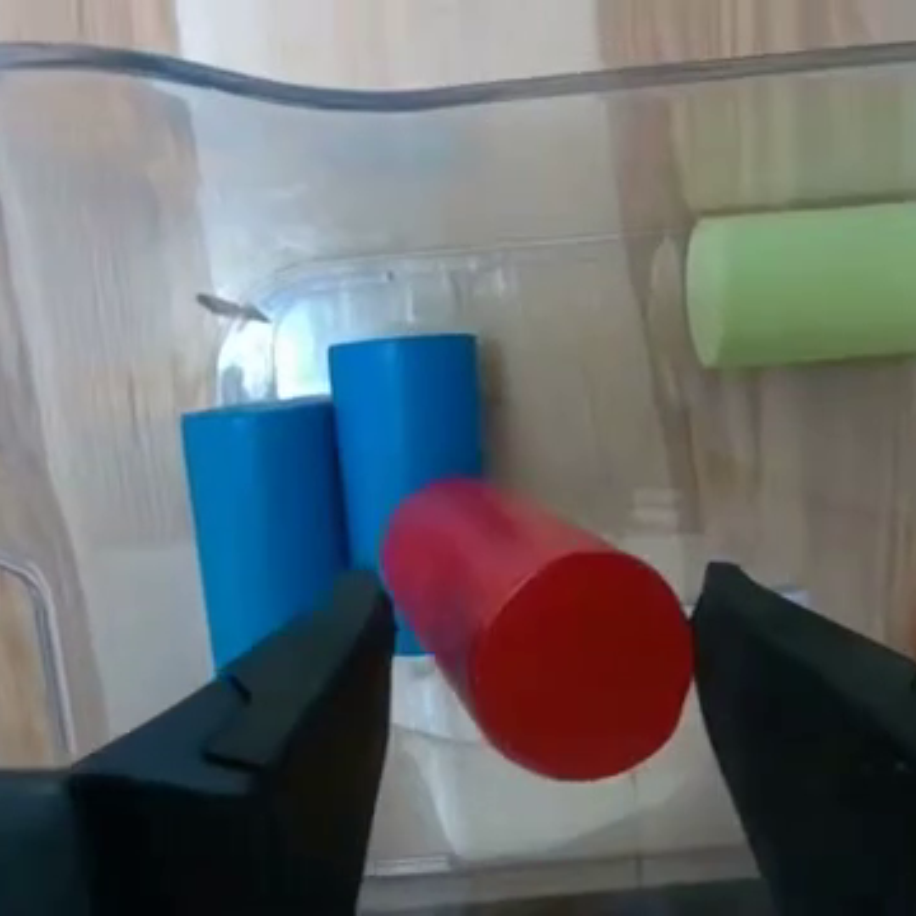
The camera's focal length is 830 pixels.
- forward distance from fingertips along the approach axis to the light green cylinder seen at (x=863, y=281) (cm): 5.7
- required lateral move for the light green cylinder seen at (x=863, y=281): right
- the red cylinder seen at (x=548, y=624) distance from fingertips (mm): 16
